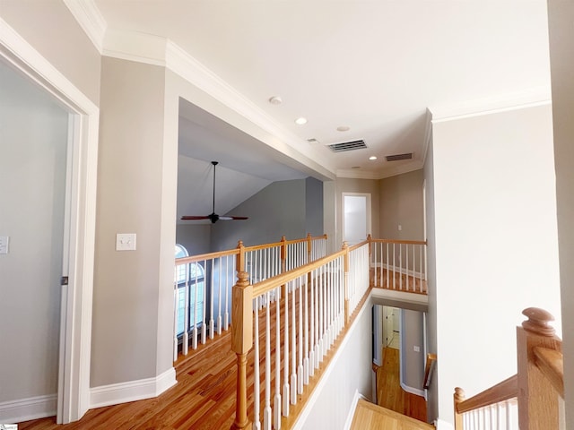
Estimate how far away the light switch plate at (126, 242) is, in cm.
158.7
